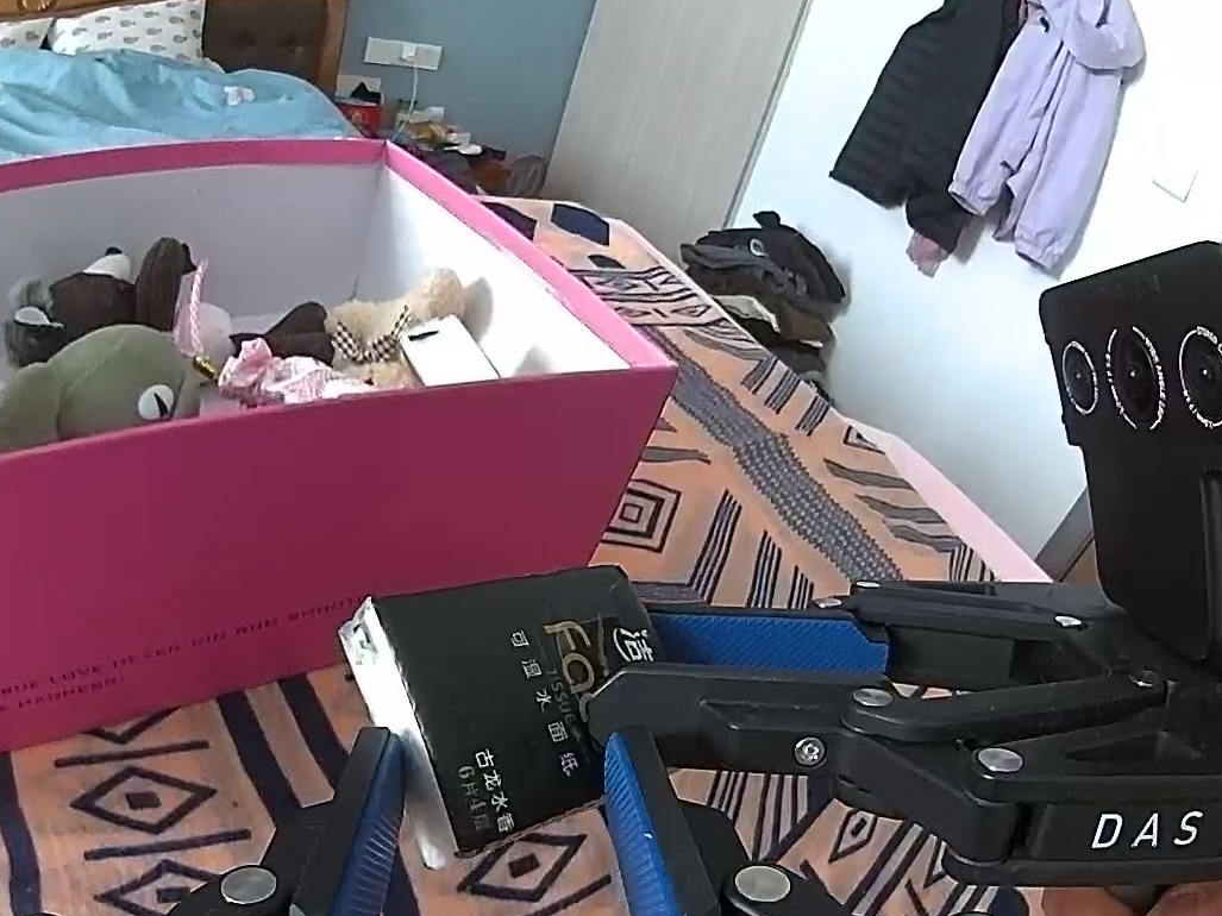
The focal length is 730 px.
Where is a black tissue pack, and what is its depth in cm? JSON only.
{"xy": [505, 698], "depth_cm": 12.1}
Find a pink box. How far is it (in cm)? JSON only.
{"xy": [171, 544], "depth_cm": 15.9}
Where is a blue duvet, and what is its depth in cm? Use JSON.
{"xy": [29, 104], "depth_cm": 95.5}
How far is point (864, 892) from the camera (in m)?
0.213
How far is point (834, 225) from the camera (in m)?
1.451
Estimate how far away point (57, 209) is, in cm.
26.0
